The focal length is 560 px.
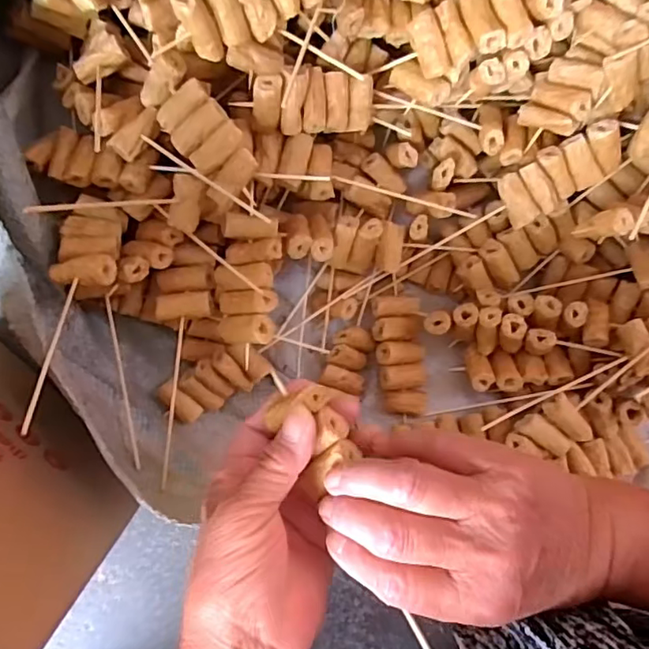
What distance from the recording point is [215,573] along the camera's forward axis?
25.4 centimetres

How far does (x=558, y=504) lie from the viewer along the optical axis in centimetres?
26.2

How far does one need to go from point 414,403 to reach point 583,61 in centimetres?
27.6

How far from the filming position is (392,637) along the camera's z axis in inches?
19.34

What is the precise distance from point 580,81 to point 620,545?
0.979 ft

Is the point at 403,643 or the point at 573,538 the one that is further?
the point at 403,643

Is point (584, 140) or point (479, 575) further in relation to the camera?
point (584, 140)

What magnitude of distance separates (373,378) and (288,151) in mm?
196

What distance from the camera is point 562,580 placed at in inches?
10.20

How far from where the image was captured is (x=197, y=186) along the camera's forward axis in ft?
1.182

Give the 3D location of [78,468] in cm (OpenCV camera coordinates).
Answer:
(-17.0, 9.9, 38.6)

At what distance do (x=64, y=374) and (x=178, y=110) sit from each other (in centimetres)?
18.4

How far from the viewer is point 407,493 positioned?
9.55 inches

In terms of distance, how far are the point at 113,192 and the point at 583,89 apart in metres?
0.338

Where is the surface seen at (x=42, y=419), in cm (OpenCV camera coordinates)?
(-20.0, 6.8, 39.6)

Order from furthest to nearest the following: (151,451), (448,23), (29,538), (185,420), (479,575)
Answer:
1. (185,420)
2. (151,451)
3. (448,23)
4. (29,538)
5. (479,575)

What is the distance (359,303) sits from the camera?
460 millimetres

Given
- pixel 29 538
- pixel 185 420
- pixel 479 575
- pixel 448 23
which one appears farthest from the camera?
pixel 185 420

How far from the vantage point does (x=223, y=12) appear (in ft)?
1.082

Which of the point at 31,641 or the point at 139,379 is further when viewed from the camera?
the point at 139,379

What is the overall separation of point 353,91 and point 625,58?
17.1 centimetres

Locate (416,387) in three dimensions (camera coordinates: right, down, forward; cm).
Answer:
(7.6, 5.2, 46.2)

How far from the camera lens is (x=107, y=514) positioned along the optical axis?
361 mm
